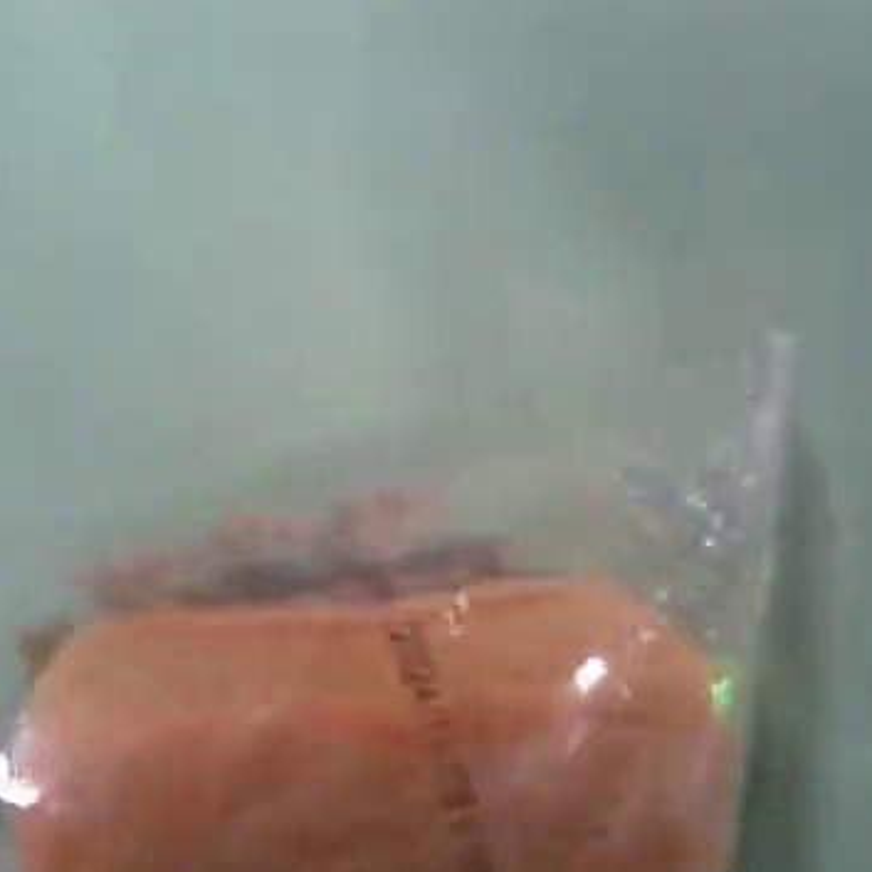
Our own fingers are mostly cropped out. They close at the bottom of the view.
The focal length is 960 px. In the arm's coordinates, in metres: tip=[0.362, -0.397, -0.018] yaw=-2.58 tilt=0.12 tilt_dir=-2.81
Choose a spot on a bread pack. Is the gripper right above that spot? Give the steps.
Bread pack: at (381, 828)
Going straight down, the gripper lands at: (383, 830)
Offset right in the image ≈ -0.002 m
Offset up in the image ≈ 0.026 m
Image right, in the arm's axes = (cos(yaw), sin(yaw)) = (cos(-2.58), sin(-2.58)) = (-0.846, -0.533)
Image up, in the arm's axes = (-sin(yaw), cos(yaw)) = (0.533, -0.846)
Move = offset right · image right + offset up · image up = -0.002 · (-0.846, -0.533) + 0.026 · (0.533, -0.846) = (0.016, -0.021) m
New position = tip + move = (0.362, -0.397) + (0.016, -0.021) = (0.378, -0.418) m
Length of the move = √(0.016² + (-0.021)²) = 0.026 m
Lined up (within 0.02 m)? 0.026 ≥ 0.02, so no
